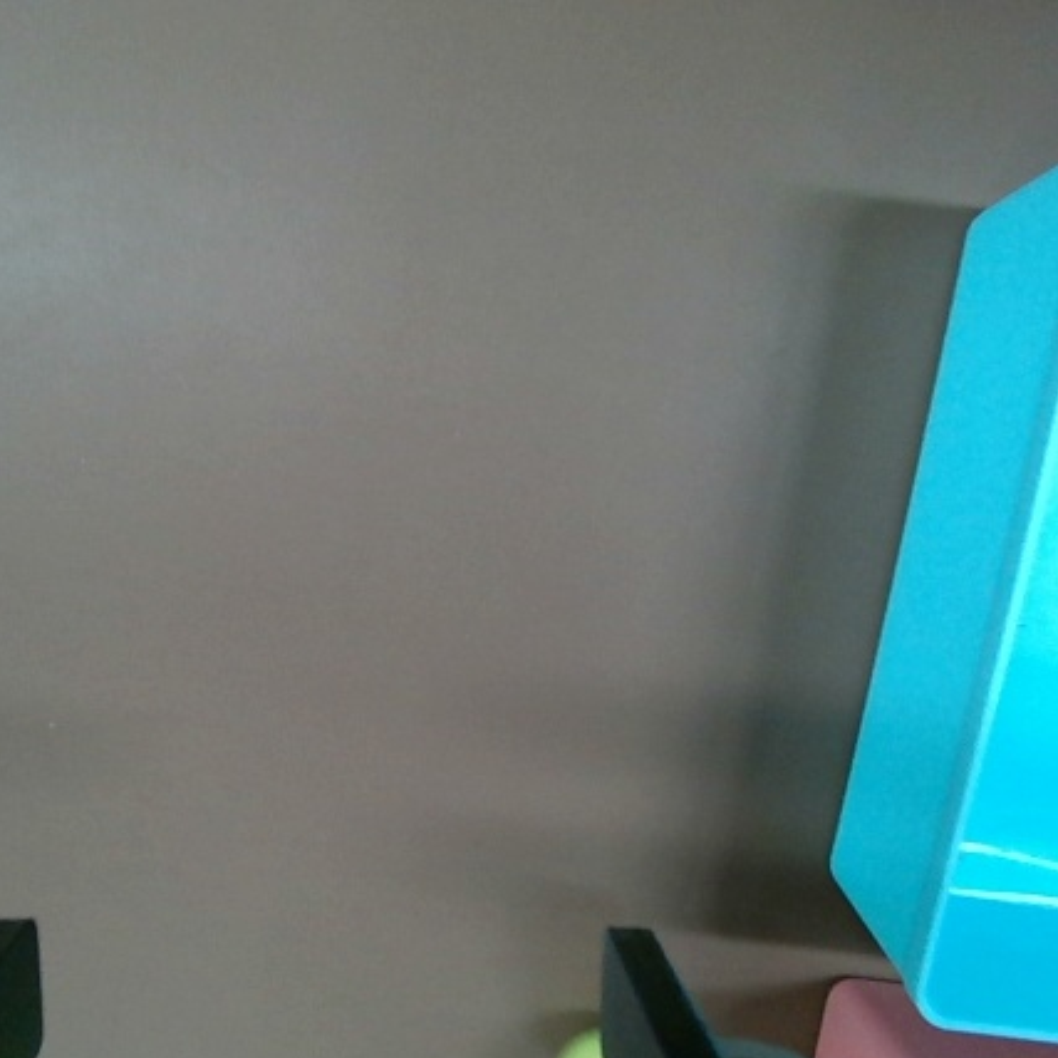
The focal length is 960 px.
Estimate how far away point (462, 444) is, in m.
0.413
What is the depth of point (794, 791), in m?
0.435
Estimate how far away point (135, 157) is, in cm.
39.7
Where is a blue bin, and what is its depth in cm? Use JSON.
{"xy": [1007, 853], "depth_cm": 43.9}
